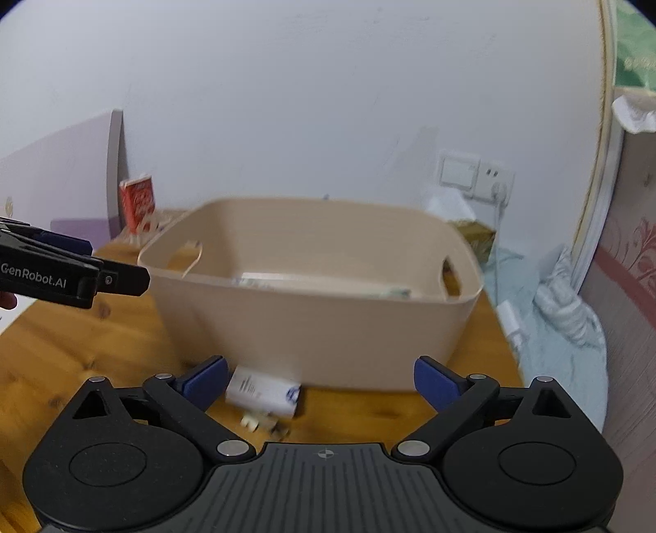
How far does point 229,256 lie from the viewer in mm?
411

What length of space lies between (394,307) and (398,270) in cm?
20.7

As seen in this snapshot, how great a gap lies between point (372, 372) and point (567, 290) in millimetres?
505

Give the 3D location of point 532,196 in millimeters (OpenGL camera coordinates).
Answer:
(461, 206, -544)

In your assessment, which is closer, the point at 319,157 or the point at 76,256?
the point at 76,256

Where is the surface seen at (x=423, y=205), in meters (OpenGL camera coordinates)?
(0.208, 0.178, -0.613)

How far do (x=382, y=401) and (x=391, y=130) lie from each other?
50.8cm

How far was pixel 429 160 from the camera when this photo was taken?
1.837ft

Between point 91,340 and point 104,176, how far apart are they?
545mm

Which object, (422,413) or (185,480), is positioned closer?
(185,480)

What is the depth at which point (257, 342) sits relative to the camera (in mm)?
237

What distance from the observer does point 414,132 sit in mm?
536

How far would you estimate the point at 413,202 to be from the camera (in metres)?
0.615

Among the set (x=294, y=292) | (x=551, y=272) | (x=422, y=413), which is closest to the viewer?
(x=294, y=292)

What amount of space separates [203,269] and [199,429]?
0.327 metres

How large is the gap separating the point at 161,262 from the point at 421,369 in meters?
0.253

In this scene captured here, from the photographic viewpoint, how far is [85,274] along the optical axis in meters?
0.118

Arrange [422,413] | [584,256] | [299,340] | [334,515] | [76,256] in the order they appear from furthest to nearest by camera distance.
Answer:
[584,256], [422,413], [299,340], [76,256], [334,515]

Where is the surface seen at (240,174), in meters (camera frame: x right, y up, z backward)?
(-0.193, 0.260, -0.644)

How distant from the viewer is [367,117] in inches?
21.10

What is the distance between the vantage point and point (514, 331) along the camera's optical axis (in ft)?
1.343

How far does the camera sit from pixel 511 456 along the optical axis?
4.8cm
